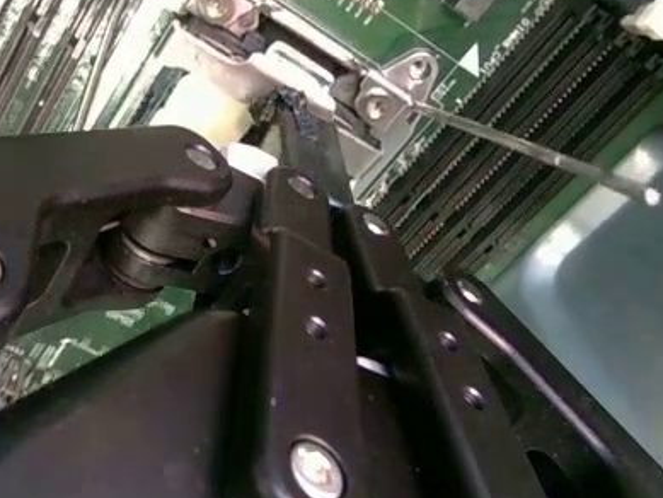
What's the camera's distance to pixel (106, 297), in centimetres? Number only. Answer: 10.6
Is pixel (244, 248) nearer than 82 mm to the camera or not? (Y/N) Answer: N.
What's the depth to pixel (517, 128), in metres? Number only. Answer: 0.181
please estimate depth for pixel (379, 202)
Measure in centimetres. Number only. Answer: 19.1
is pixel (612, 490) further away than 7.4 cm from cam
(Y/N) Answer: Y.
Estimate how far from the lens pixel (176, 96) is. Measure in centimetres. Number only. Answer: 15.9
